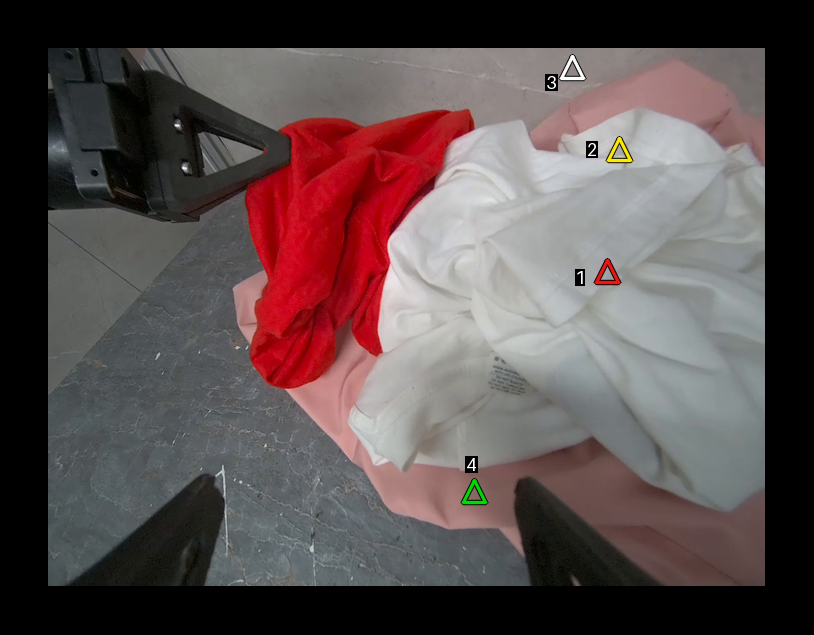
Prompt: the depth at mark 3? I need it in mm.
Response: 281 millimetres

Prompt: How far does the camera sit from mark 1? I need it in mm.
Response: 162 millimetres

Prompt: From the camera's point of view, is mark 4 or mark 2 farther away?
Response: mark 2

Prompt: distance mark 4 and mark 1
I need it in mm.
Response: 136 millimetres

